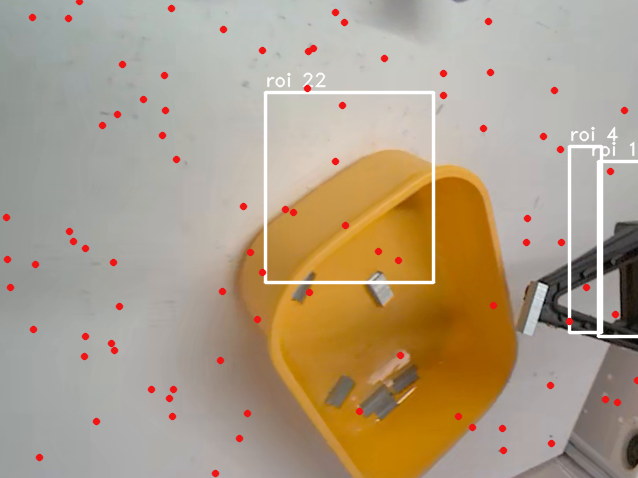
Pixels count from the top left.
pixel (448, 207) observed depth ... 41 cm
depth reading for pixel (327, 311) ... 43 cm
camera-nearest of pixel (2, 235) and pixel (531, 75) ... pixel (2, 235)
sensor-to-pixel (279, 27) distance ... 34 cm
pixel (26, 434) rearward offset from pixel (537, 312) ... 9 cm
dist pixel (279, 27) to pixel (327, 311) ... 18 cm
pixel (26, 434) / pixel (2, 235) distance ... 11 cm
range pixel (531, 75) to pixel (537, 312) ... 23 cm
